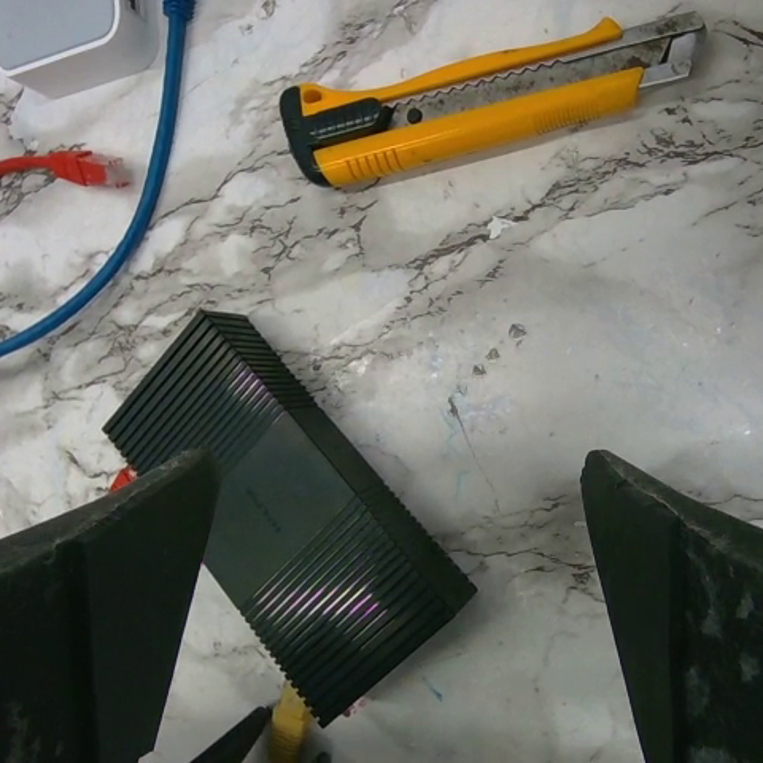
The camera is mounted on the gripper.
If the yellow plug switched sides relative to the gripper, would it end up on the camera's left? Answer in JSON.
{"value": "no"}

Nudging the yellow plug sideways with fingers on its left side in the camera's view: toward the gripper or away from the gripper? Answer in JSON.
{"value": "toward the gripper"}

